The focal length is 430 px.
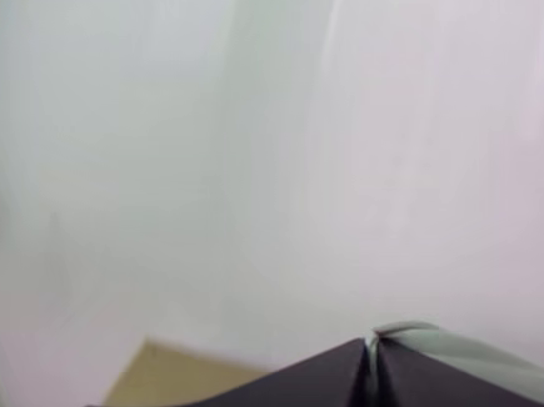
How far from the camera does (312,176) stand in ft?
1.886

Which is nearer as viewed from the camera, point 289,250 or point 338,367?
point 338,367

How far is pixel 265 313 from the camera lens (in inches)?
24.85

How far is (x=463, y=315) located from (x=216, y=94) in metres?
0.478

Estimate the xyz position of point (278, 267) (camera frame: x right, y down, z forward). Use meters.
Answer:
(0.008, 0.091, 0.612)

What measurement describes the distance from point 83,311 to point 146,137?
324mm

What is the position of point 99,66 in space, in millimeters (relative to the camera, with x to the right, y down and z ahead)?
(-265, -202, 587)

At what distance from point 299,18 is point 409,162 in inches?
9.60

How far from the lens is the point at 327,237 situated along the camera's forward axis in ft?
1.939

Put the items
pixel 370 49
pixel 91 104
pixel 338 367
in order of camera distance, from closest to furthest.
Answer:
1. pixel 338 367
2. pixel 370 49
3. pixel 91 104

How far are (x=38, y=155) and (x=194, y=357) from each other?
1.358 feet

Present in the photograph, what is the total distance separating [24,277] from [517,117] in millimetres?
850

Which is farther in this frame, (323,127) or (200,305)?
(200,305)

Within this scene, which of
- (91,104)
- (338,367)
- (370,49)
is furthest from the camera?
(91,104)

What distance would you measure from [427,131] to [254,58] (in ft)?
0.815

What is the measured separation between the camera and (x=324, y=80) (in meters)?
0.545

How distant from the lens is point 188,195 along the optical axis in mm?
608

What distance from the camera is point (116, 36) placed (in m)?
0.573

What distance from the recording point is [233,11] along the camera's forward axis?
54.2 cm

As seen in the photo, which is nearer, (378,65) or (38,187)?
(378,65)

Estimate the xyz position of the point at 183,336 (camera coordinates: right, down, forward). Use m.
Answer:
(-0.149, 0.208, 0.663)

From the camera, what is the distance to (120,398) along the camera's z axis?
52.8cm

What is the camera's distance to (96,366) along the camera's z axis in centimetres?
71.0
